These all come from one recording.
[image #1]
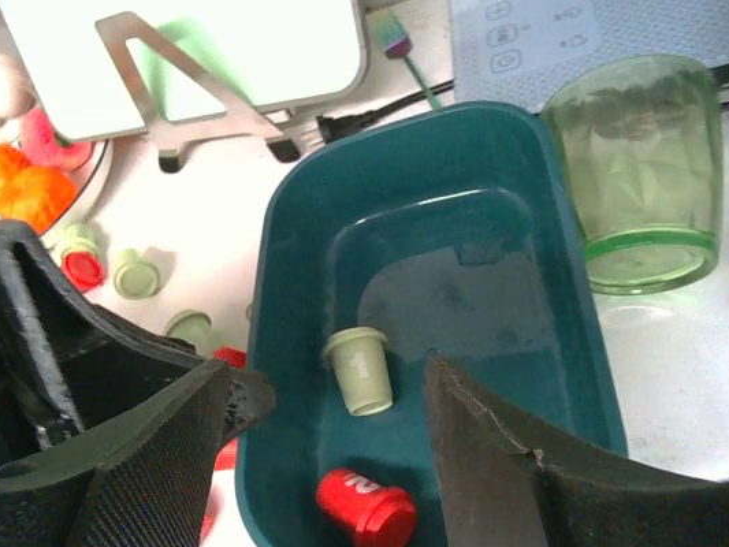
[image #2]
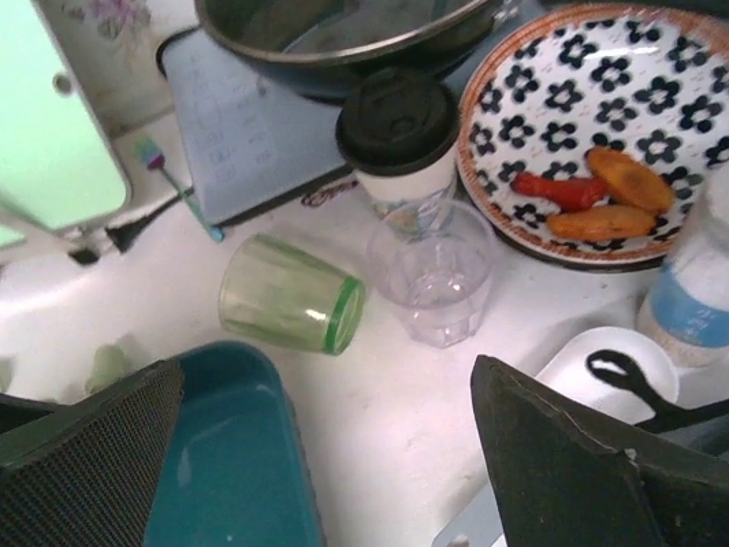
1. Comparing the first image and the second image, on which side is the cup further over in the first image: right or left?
Right.
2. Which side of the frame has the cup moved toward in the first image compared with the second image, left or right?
Right.
